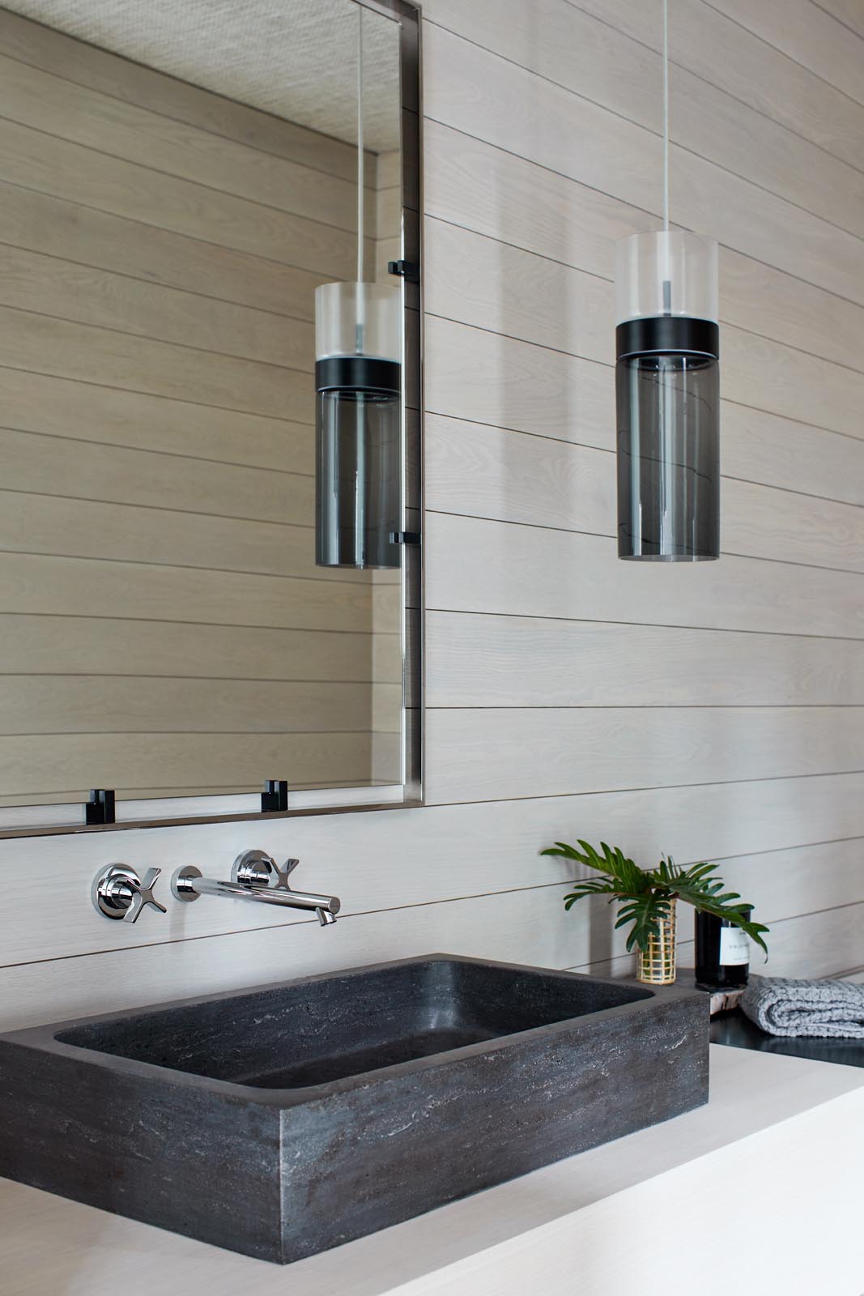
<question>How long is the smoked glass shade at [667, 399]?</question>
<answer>0.39 m</answer>
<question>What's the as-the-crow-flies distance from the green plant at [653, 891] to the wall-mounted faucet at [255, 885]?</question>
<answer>0.59 m</answer>
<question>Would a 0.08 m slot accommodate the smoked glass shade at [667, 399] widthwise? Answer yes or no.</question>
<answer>no</answer>
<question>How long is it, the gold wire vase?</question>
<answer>0.11 m</answer>
